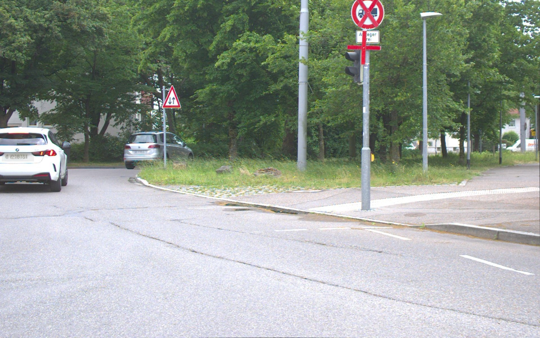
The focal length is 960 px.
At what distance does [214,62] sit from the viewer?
110 feet

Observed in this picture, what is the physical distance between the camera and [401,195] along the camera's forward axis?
63.3 feet

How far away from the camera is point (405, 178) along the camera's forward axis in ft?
74.9

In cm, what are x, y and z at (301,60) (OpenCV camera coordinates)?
(99, -307, 2834)

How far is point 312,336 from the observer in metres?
6.96

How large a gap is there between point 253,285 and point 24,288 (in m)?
2.18

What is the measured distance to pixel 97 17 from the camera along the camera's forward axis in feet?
140

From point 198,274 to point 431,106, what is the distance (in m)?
16.5

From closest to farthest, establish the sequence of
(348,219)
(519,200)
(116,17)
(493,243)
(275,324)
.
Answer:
(275,324) < (493,243) < (348,219) < (519,200) < (116,17)

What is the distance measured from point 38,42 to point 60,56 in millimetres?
4104

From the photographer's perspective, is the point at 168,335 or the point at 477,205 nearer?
the point at 168,335

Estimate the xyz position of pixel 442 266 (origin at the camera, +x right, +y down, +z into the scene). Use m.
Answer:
(1.97, 1.12, 10.88)

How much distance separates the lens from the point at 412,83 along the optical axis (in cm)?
2555

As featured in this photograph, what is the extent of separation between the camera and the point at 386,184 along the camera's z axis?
22.3 metres

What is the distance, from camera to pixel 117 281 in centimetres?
945

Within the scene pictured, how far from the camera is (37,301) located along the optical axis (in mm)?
8315

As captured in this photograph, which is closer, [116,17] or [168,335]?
[168,335]

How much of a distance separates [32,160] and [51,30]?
69.7ft

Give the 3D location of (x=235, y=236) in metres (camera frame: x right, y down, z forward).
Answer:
(-0.45, 0.98, 13.47)

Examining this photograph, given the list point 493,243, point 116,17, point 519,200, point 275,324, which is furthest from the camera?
point 116,17

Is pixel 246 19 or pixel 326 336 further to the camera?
pixel 246 19

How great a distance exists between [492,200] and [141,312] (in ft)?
36.5

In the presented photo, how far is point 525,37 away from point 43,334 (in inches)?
1492
